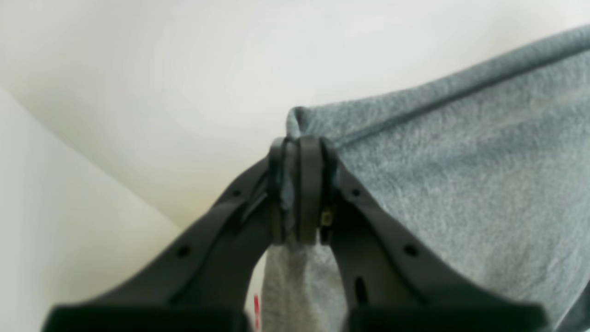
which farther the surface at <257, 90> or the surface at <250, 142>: The surface at <250, 142>
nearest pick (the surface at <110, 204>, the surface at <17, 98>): The surface at <17, 98>
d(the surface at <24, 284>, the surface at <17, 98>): 343 mm
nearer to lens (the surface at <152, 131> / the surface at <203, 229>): The surface at <203, 229>
